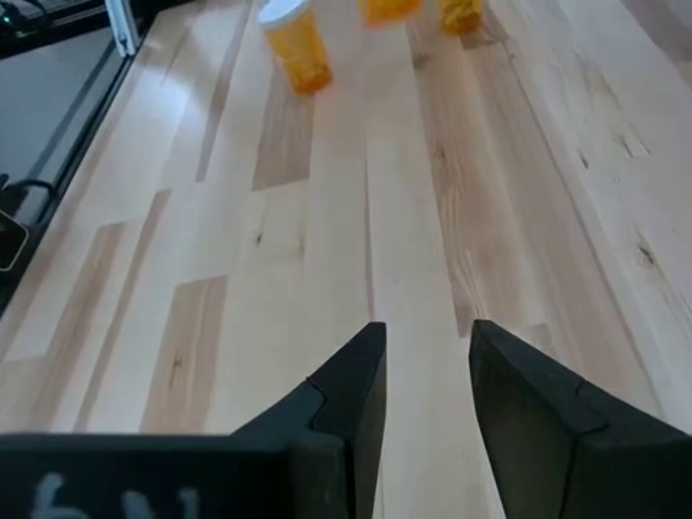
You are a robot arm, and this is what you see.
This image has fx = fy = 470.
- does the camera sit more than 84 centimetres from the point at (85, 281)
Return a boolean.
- False
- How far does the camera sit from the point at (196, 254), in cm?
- 33.3 centimetres
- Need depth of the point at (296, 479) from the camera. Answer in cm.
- 3.8 centimetres
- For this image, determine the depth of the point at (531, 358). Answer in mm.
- 82 millimetres
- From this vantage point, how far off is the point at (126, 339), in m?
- 0.304 metres
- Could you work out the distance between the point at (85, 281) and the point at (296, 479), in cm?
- 36.2 centimetres
